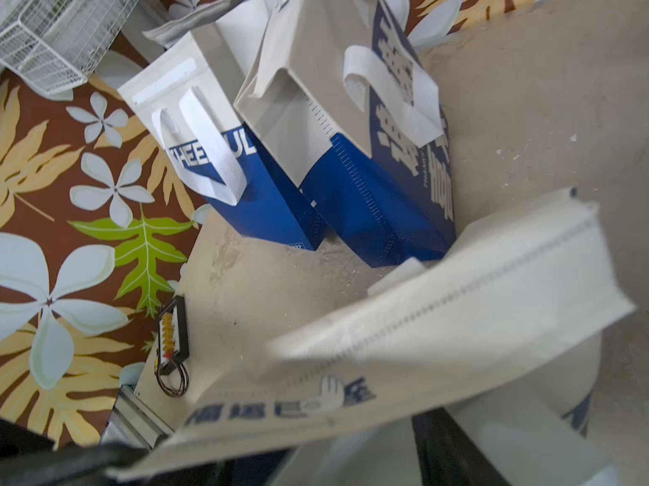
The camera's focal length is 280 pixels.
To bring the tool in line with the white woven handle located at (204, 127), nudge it left.
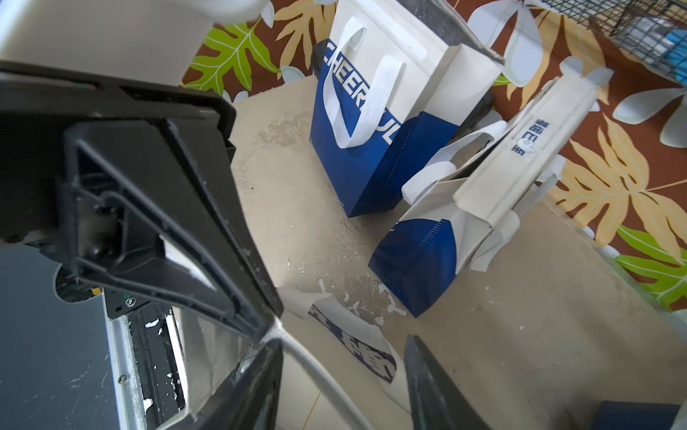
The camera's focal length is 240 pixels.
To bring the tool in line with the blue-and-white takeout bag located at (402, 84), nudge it right.
